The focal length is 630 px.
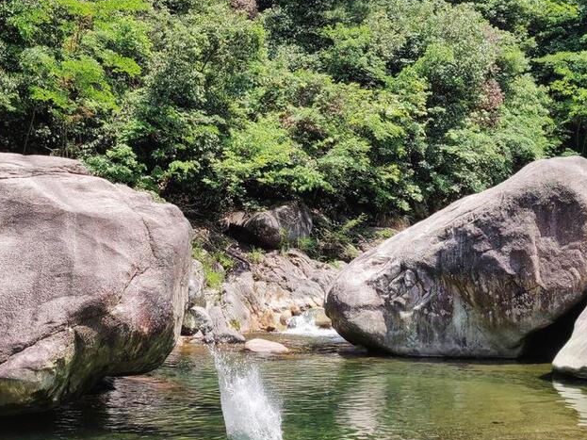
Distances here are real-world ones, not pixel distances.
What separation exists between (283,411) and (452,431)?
2322 mm

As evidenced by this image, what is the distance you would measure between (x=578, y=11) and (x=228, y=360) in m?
28.3

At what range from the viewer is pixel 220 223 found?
71.1ft

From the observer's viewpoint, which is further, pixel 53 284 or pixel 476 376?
pixel 476 376

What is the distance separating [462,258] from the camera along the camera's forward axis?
45.8ft

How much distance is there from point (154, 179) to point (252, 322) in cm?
551

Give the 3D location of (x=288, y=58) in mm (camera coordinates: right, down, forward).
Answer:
(-243, -7132, 27752)

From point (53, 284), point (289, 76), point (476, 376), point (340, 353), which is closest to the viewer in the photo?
point (53, 284)

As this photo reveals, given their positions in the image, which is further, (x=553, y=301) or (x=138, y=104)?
(x=138, y=104)

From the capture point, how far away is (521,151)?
28.1 metres

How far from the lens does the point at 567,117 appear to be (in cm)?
3131

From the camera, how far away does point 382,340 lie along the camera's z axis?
48.1ft

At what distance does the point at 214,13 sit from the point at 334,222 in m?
8.96

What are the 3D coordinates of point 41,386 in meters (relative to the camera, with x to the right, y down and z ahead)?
(-2.74, 1.81, 6.72)

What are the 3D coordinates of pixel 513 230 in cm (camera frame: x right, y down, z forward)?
(448, 19, 1366)

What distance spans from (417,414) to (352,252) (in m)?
14.0

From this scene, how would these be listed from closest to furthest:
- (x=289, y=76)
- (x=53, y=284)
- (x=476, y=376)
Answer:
1. (x=53, y=284)
2. (x=476, y=376)
3. (x=289, y=76)

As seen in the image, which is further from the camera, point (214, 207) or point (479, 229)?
point (214, 207)

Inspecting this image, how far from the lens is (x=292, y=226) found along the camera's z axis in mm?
22446

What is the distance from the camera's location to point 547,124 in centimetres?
3069

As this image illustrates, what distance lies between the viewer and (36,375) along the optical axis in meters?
6.58

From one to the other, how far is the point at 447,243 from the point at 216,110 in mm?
10227

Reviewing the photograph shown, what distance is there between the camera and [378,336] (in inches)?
577
